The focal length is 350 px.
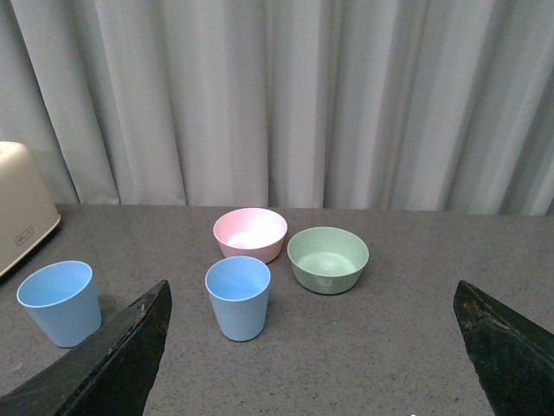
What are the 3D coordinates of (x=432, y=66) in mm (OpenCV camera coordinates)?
(270, -254, 596)

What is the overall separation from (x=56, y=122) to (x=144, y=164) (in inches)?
6.36

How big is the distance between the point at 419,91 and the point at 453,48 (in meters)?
0.09

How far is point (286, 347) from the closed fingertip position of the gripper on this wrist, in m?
0.34

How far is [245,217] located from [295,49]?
295 millimetres

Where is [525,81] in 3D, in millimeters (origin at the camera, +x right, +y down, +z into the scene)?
(419, -220, 577)

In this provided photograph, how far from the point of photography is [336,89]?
632 mm

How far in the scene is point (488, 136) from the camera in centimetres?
65.2

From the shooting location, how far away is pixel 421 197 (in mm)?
712

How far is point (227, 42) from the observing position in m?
0.55

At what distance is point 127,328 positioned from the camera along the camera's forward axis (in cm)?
7.6

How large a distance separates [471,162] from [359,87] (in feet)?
0.93

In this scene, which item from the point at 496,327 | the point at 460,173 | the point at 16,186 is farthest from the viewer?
the point at 460,173

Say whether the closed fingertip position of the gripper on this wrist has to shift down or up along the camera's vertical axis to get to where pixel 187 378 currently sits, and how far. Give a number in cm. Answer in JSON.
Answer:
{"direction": "down", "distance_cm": 16.2}

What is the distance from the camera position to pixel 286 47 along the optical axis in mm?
577

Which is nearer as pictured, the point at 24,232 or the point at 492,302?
the point at 492,302

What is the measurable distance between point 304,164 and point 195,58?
0.27 m

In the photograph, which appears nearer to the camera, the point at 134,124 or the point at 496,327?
the point at 496,327

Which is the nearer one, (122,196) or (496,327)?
(496,327)

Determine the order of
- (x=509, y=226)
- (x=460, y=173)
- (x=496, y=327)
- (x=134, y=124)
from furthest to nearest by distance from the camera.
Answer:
1. (x=460, y=173)
2. (x=509, y=226)
3. (x=134, y=124)
4. (x=496, y=327)

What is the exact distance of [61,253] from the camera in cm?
58.5

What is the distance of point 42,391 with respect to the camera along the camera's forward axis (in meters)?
0.06

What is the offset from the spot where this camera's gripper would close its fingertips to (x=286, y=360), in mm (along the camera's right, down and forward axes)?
(2, 150, 300)

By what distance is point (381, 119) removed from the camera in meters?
0.62

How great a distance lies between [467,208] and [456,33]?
1.160 feet

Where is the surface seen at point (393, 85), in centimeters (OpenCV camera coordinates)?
(20.4, -22.2, 60.2)

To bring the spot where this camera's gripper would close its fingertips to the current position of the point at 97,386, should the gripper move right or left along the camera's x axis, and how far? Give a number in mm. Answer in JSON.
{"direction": "left", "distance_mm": 42}
